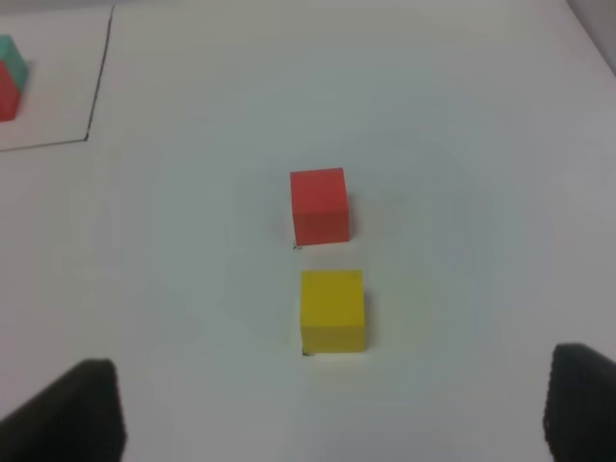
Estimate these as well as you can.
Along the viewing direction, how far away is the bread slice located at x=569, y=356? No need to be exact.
There isn't a bread slice in this view.
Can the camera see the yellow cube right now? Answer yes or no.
Yes.
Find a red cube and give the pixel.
x=318, y=204
